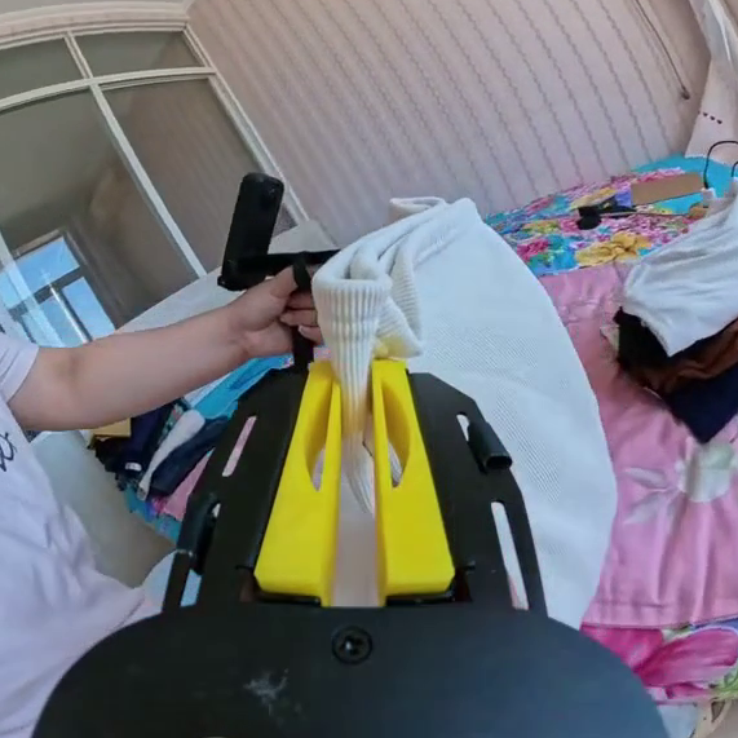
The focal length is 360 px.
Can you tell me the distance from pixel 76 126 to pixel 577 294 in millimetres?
2722

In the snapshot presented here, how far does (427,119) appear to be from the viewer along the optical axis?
191.8cm

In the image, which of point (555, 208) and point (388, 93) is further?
point (388, 93)

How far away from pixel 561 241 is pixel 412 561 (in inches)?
57.25

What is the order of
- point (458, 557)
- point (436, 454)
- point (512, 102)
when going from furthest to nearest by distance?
point (512, 102)
point (436, 454)
point (458, 557)

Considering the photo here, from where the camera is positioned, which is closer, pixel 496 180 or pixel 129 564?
pixel 129 564

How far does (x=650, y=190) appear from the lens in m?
1.188

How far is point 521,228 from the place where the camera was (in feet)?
5.192

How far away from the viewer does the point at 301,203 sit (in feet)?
8.648

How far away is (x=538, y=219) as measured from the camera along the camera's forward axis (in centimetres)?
158.3

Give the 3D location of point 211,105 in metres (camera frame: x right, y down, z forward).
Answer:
(-1.221, -2.079, 2.237)

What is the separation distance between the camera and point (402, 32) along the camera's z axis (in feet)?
5.312

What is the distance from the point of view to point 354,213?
8.272 feet

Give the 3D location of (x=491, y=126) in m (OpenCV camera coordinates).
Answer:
(0.747, -1.423, 1.800)

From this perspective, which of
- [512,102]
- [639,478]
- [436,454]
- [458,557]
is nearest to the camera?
[458,557]

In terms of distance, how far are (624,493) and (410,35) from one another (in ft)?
8.118

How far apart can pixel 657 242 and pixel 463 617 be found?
1248 mm

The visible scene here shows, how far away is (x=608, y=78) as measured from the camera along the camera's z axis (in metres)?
1.356

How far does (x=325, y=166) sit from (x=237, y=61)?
1158mm

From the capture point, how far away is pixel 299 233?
2.499 meters

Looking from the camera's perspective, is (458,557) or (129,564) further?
(129,564)

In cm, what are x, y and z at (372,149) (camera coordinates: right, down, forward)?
(4.2, -146.3, 216.5)

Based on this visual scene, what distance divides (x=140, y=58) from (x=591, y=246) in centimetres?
310.9
